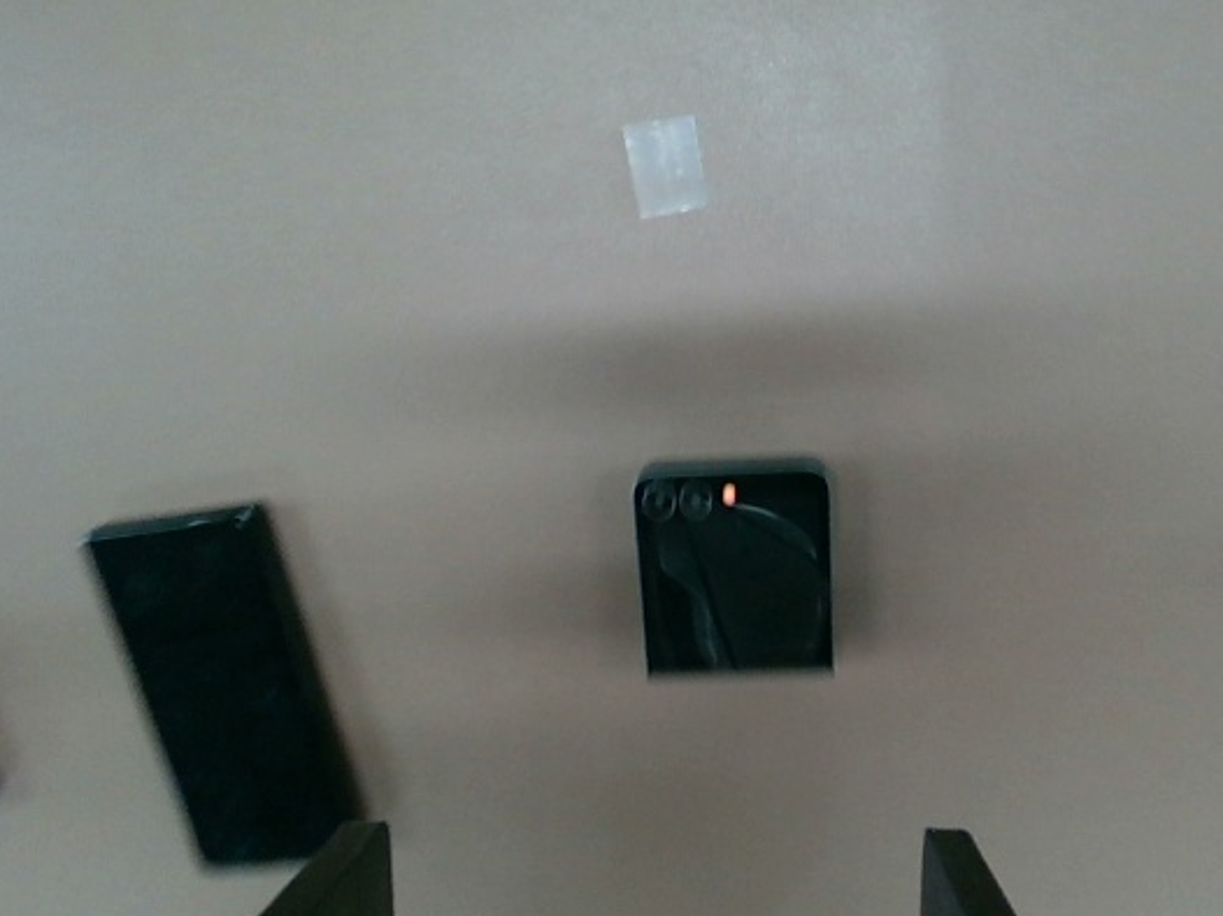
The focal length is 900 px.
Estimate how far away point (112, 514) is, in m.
0.347
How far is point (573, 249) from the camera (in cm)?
31.1
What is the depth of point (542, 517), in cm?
34.2
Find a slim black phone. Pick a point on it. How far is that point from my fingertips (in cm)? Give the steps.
Where the fingertips would meet: at (659, 848), depth: about 16.4 cm
Slim black phone: at (201, 596), depth: about 34.7 cm
Forward = object depth - fingertip depth = 34.7 - 16.4 = 18.3 cm
Right of the fingertips: about -18.9 cm
Down from the fingertips: about -2.8 cm
Total distance = sqrt(forward^2 + right^2 + down^2) = sqrt(18.3^2 + (-18.9)^2 + (-2.8)^2) = 26.5 cm
